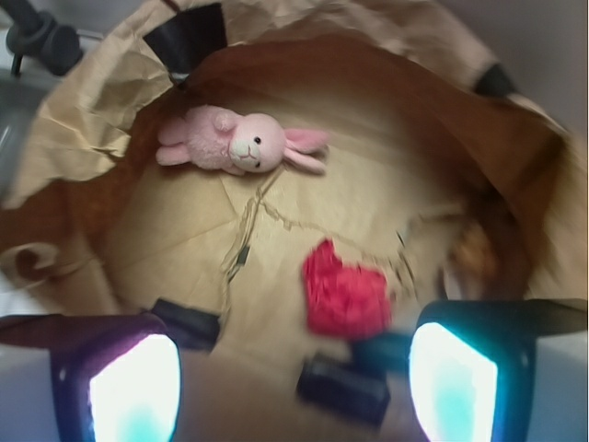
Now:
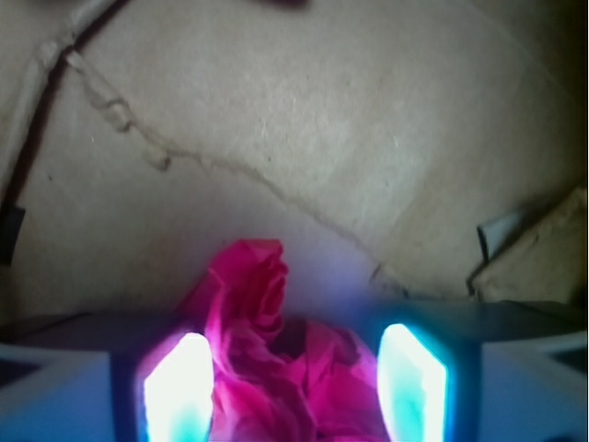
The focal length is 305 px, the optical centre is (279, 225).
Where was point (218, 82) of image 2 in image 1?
[302, 201]
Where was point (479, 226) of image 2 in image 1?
[398, 232]
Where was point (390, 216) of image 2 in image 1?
[363, 233]
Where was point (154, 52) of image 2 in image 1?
[282, 196]
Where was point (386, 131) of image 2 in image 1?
[356, 206]
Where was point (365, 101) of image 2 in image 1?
[347, 199]
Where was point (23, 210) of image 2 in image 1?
[248, 246]
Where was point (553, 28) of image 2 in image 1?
[410, 158]
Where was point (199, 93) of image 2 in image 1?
[297, 205]
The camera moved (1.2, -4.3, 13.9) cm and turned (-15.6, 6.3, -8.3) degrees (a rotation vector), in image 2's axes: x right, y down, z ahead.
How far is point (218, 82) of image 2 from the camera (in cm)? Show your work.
Same point in image 1: (302, 201)
Lens distortion: small
With the camera's turn undone = (302, 201) rotated by (15.6, -6.3, 8.3) degrees = (278, 115)
Shift in x = 278 - 218 = 60 px
Pixels from centre = 278 - 279 = -1 px
Depth = (focal length * move right - pixels from centre * move ahead) / shift = (305 * 1.2 - (-1) * 13.9) / 60 = (366 - (-13.9)) / 60 = 379.9 / 60 = 6.3 cm
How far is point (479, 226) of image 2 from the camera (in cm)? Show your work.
Same point in image 1: (398, 232)
Lens distortion: too large to triangulate
Depth ~ 7.3 cm
